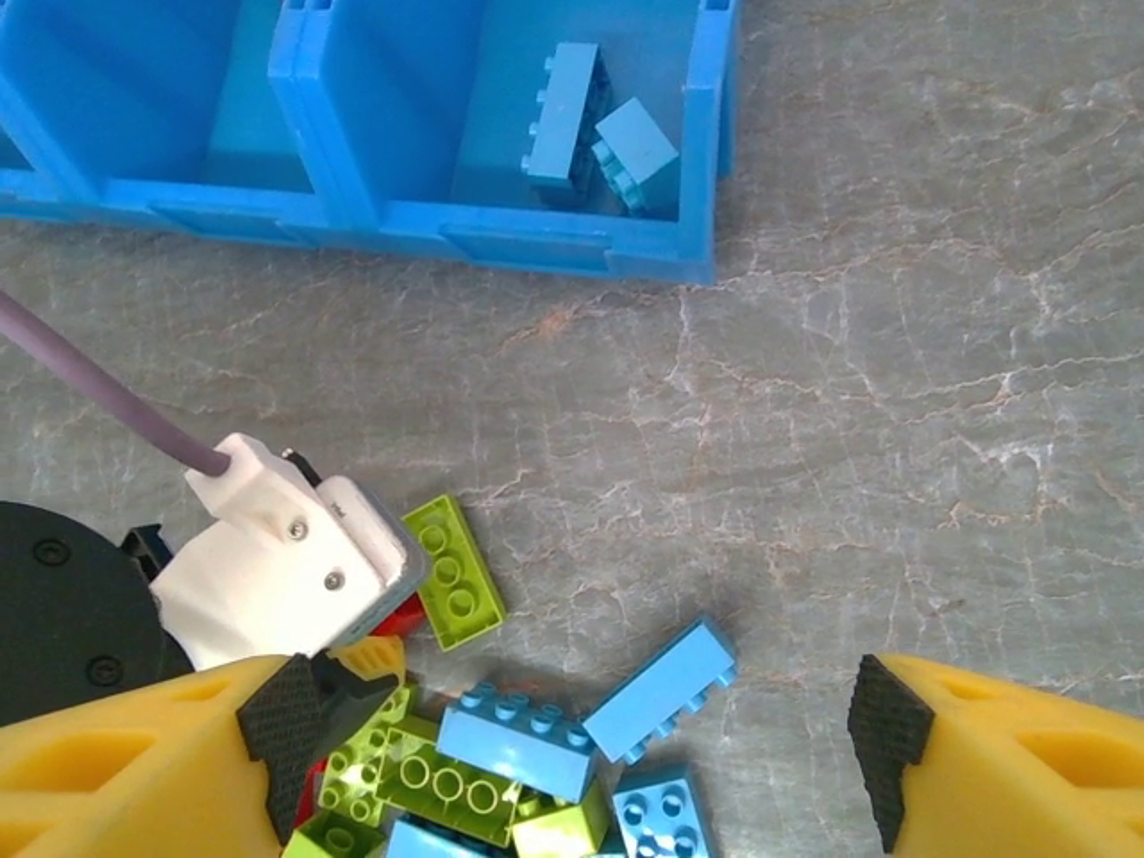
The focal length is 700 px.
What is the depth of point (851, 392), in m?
0.300
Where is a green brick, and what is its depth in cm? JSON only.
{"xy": [458, 594], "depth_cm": 32.0}
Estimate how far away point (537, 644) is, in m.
0.317
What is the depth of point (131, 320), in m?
0.391
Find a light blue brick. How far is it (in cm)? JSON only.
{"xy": [662, 817], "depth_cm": 27.7}
